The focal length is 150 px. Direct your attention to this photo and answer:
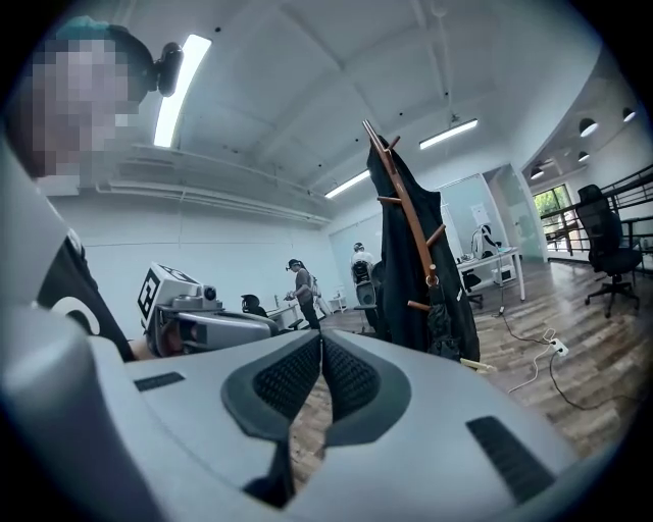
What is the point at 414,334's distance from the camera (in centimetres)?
50.7

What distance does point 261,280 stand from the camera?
9.241 feet

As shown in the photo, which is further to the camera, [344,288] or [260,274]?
[344,288]

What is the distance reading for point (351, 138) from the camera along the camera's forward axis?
2.775m

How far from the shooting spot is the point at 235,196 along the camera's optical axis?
243.6cm

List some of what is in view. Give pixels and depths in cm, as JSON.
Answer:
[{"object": "umbrella", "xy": [441, 325], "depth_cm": 36.4}]

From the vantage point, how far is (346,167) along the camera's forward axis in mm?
3430

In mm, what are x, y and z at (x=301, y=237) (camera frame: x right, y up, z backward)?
(-671, 555, -4048)

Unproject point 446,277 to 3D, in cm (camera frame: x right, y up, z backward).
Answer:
(38.9, -6.5, -42.6)

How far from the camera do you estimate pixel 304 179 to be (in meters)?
3.771

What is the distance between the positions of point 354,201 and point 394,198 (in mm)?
4108

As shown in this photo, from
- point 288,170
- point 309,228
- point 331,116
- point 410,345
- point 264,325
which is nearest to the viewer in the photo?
point 264,325

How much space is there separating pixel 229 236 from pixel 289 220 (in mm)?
1657

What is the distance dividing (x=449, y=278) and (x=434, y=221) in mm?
210

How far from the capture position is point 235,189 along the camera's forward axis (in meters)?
2.587

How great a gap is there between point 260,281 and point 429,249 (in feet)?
9.460

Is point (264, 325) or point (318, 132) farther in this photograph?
point (318, 132)

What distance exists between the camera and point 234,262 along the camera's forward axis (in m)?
2.508
